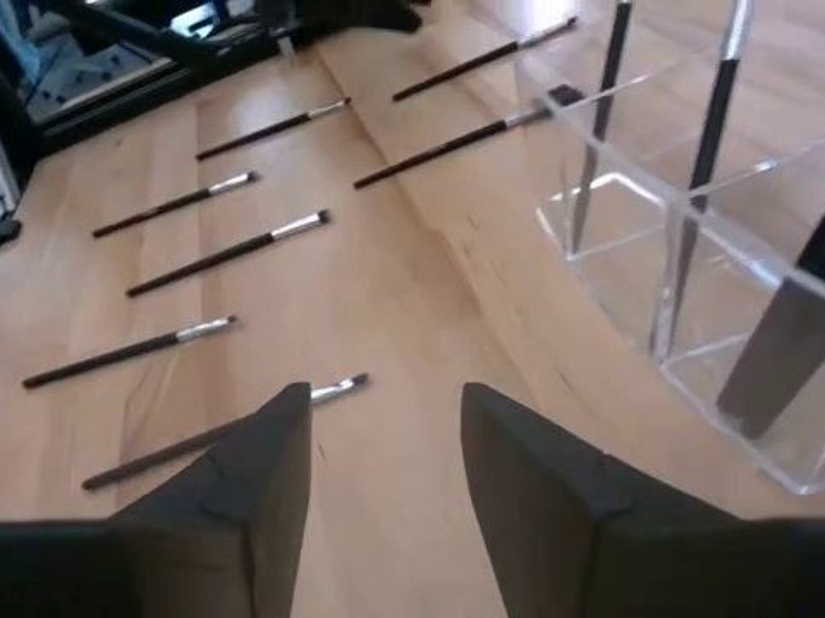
The left/right gap between the gripper fingers and the silver ferrule at [217, 325] measures 0.077 metres left.
The along-axis distance from the fingertips to the silver ferrule at [217, 325] works out to 0.192 metres.
